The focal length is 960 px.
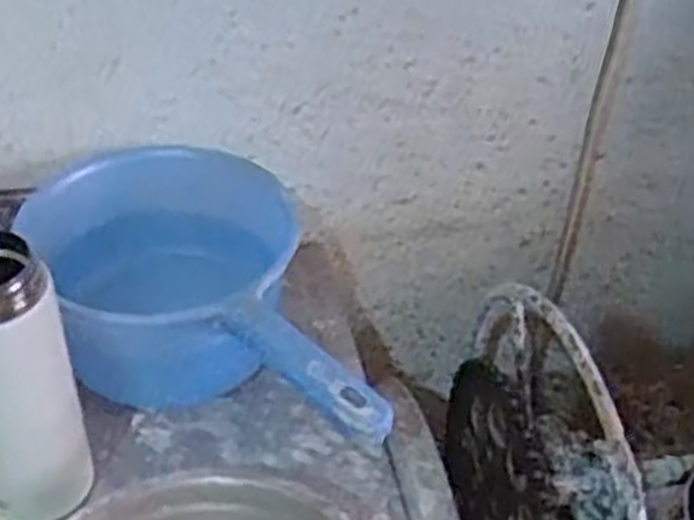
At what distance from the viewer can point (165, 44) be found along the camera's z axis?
67.6 cm

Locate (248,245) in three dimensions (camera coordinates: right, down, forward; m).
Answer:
(-0.070, -0.010, 0.693)

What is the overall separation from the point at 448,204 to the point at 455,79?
0.116 m

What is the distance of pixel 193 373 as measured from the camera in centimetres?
64.5

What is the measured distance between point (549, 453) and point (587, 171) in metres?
0.250

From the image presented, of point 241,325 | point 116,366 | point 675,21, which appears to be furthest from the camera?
point 675,21

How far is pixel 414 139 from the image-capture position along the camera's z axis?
772 millimetres

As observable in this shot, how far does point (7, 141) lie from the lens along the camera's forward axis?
70.0cm

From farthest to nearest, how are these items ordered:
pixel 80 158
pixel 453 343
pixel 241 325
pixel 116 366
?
pixel 453 343
pixel 80 158
pixel 116 366
pixel 241 325

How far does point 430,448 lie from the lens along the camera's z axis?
2.089 feet

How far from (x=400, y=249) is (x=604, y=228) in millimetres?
197

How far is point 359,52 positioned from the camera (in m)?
0.709

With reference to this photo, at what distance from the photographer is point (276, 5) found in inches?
26.40

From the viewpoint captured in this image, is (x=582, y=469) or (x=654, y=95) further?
(x=654, y=95)

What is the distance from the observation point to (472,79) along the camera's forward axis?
0.752 metres

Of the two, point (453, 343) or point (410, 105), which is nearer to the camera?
point (410, 105)

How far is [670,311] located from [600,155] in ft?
0.632

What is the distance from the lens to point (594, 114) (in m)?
0.812

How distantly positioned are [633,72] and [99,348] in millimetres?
483

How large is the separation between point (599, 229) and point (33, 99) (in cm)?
49.6

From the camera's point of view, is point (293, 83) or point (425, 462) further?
point (293, 83)

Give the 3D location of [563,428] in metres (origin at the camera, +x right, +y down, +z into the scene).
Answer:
(0.179, 0.140, 0.788)

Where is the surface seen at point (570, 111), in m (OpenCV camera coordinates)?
(0.187, -0.124, 0.797)
